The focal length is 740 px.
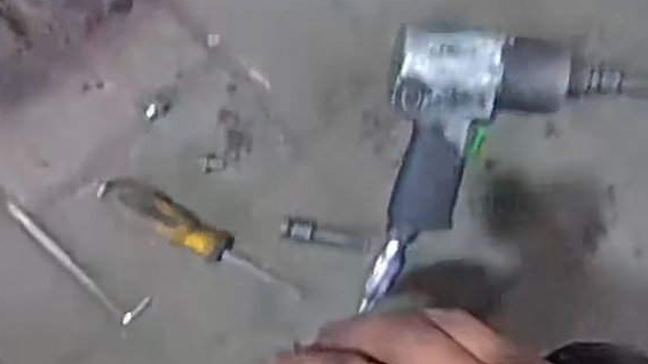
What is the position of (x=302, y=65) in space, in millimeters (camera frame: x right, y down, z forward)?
(-17, -100, 631)

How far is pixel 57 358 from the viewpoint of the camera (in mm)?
650

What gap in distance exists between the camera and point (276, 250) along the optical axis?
2.131 ft

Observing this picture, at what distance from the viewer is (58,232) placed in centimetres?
64.3

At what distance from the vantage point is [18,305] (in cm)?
64.5

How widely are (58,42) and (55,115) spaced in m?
0.059

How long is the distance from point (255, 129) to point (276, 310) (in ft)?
0.518

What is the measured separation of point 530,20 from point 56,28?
0.388 meters

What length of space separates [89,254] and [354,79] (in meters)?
0.266

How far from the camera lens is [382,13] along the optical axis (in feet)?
2.030

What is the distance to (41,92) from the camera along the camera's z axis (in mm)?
625

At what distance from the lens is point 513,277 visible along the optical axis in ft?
2.149

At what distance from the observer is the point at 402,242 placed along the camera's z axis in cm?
62.1

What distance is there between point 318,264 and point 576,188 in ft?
0.786

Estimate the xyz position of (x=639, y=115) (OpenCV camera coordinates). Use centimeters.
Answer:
(27.7, -5.9, 61.6)

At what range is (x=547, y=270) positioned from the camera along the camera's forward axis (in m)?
0.651

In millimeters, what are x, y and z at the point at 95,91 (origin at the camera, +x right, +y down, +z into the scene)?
(-186, -77, 627)

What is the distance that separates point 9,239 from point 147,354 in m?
0.147
